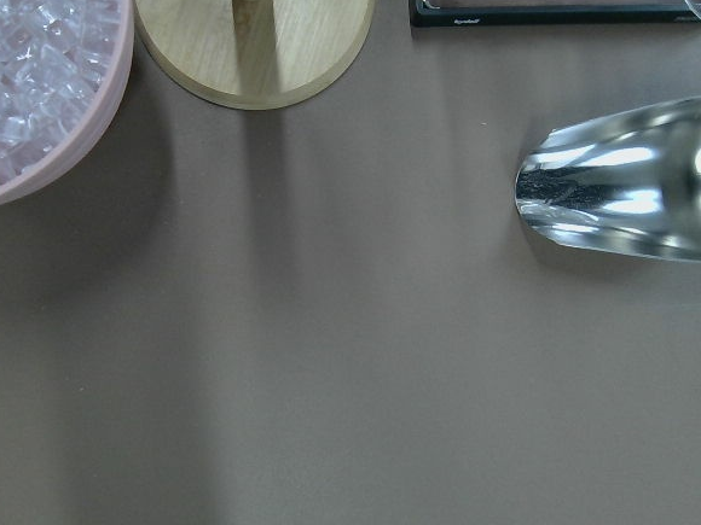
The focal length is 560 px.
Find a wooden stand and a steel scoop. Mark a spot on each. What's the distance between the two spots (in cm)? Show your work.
Wooden stand: pixel (250, 41), depth ~ 34.0 cm
Steel scoop: pixel (610, 185), depth ~ 33.9 cm
Gap across the image ~ 23.5 cm
Depth gap = 34.0 - 33.9 = 0.1 cm
Straight-line distance = sqrt(gap across the image**2 + depth gap**2) = sqrt(23.5**2 + 0.1**2) = 23.5 cm
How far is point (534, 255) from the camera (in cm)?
35.7
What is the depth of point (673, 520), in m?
0.36
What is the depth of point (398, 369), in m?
0.35
